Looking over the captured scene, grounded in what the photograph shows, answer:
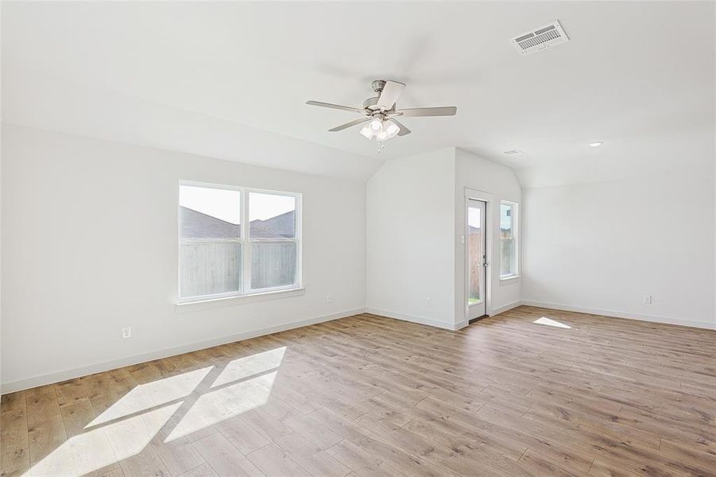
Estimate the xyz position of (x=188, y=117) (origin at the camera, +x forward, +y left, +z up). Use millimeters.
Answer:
(3805, 1829, 1310)

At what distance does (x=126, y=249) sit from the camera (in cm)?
390

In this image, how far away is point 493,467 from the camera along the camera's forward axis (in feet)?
7.16

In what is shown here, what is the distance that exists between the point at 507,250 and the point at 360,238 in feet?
10.2

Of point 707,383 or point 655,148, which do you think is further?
point 655,148

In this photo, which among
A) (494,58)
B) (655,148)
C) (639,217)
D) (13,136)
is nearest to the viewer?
(494,58)

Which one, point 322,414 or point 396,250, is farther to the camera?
point 396,250

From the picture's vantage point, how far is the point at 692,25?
2.21 meters

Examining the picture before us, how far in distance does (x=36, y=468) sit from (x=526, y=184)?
25.7 feet

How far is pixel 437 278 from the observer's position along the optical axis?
555 centimetres

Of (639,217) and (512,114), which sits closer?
(512,114)

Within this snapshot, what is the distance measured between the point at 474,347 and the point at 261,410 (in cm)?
281

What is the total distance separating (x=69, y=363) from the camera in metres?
3.53

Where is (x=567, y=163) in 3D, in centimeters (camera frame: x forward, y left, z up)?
(611, -364, 130)

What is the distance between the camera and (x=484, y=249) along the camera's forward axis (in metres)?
6.31

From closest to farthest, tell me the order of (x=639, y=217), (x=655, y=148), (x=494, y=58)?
(x=494, y=58), (x=655, y=148), (x=639, y=217)

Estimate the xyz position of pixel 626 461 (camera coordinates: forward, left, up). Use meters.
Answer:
(2.23, -1.70, -1.41)

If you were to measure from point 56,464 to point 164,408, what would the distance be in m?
0.78

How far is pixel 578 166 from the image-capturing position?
241 inches

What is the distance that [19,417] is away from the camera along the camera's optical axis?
2.75 metres

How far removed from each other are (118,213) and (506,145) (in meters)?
5.09

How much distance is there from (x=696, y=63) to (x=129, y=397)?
17.7ft

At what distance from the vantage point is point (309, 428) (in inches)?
103
